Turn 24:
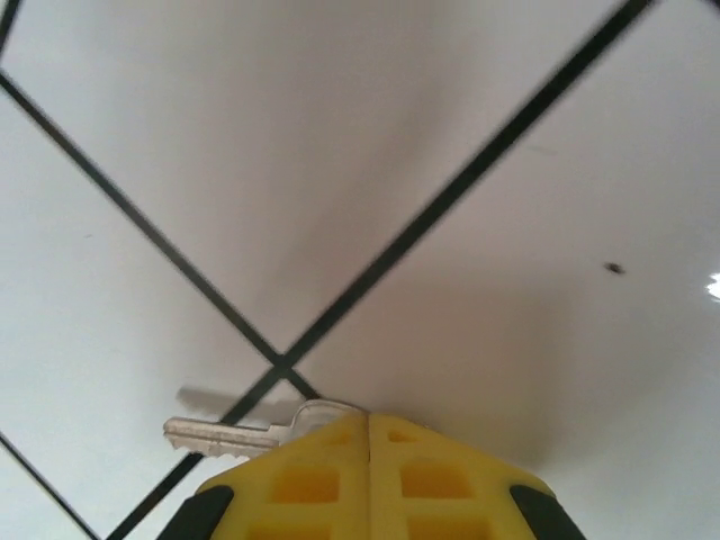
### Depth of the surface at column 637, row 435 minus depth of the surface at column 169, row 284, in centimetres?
-2.5

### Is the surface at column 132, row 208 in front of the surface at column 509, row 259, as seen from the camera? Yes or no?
No.

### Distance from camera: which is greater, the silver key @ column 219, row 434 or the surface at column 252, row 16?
silver key @ column 219, row 434

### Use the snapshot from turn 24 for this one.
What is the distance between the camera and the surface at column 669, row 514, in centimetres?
8.1

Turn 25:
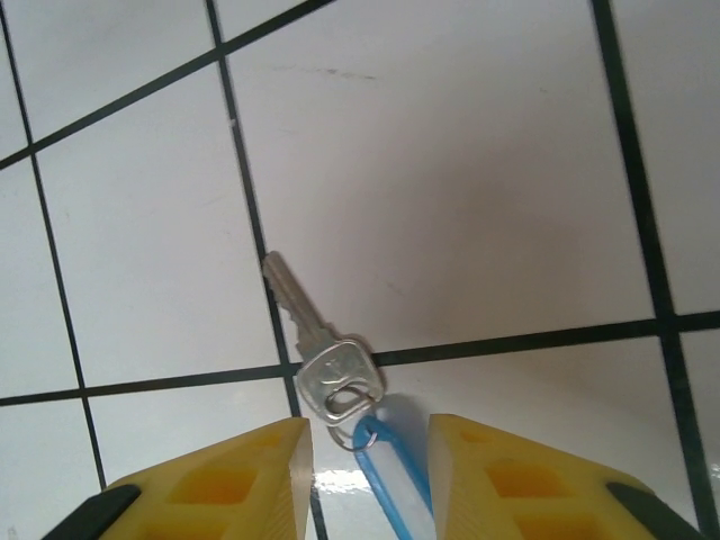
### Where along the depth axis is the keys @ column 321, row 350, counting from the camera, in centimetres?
13.0

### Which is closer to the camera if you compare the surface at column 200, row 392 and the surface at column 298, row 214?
surface at column 298, row 214

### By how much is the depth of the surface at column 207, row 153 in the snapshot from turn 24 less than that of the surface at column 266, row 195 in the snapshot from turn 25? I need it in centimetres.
4.1

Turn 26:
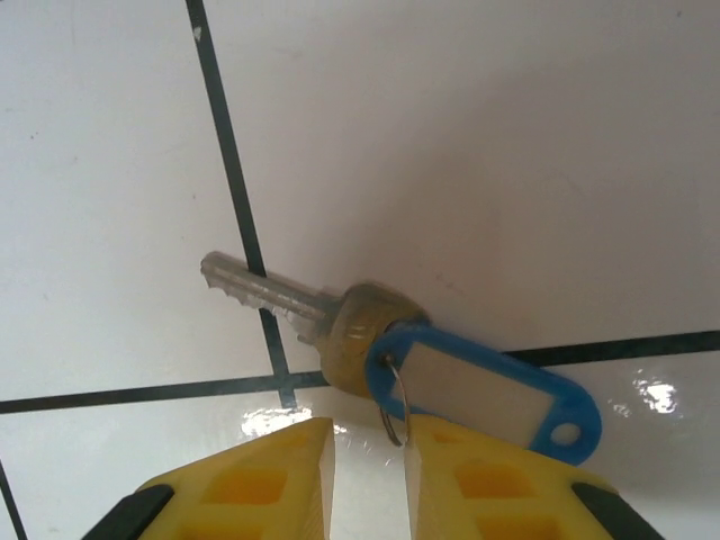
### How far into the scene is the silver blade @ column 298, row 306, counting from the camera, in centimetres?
9.9

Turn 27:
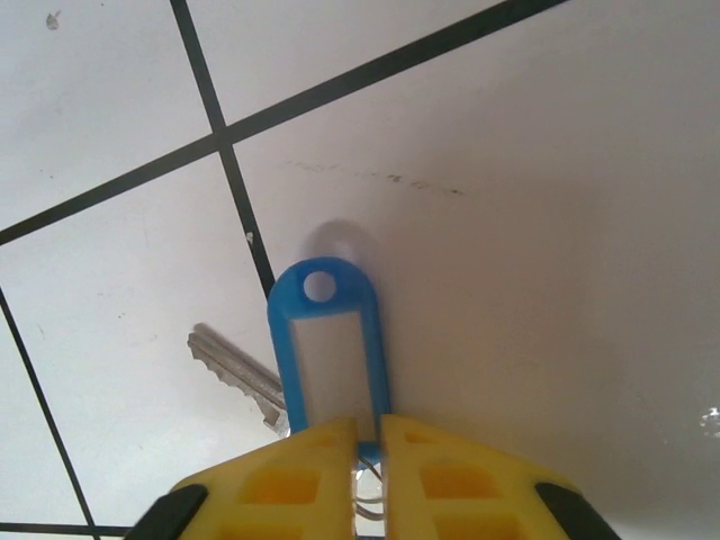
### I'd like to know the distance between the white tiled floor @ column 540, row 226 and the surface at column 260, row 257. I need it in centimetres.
5.9

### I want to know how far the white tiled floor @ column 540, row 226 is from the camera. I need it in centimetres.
7.7

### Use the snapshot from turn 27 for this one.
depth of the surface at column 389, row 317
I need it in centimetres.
9.1

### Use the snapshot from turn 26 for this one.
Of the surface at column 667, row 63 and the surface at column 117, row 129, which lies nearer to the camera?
surface at column 667, row 63

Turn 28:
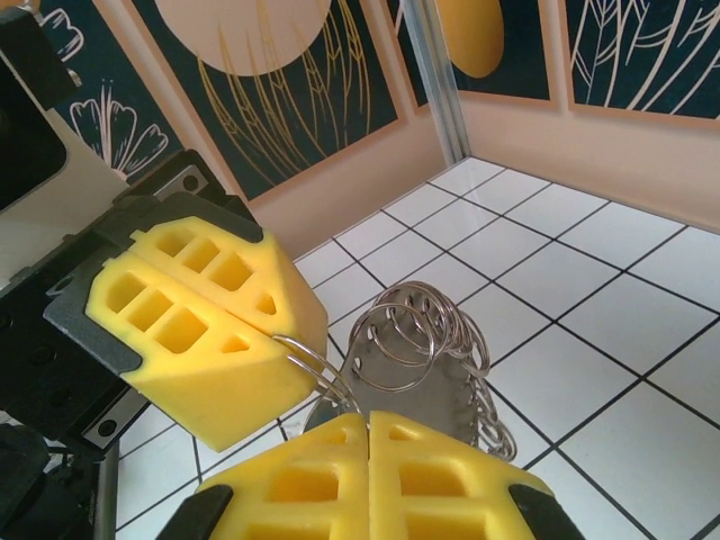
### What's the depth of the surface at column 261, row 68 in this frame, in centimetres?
67.7

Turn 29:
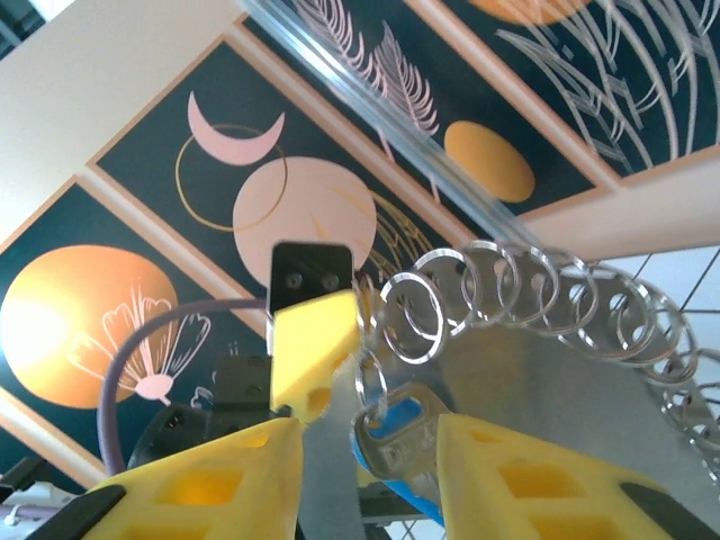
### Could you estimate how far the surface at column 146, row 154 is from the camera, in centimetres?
73.8

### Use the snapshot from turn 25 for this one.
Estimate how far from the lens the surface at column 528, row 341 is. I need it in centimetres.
10.7

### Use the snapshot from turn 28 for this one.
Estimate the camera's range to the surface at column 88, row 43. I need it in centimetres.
57.7

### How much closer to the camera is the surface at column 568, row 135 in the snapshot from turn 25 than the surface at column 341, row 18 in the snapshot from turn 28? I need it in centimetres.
59.4

